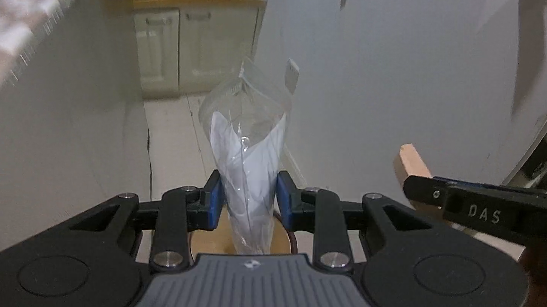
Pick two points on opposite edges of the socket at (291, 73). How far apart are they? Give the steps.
Actual size ~ 11.4 cm
Endpoints: (288, 91), (294, 61)
Size in pixels = sqrt((294 - 288)**2 + (91 - 61)**2) = 31 px
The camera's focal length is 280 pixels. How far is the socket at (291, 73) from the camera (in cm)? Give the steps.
Distance from the camera = focal length * actual size / size in pixels = 280 * 11.4 / 31 = 103.0 cm
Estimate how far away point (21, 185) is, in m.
0.124
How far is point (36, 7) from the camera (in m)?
0.217
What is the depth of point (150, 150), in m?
1.067
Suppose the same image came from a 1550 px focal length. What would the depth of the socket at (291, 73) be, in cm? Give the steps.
Distance from the camera = focal length * actual size / size in pixels = 1550 * 11.4 / 31 = 570.0 cm
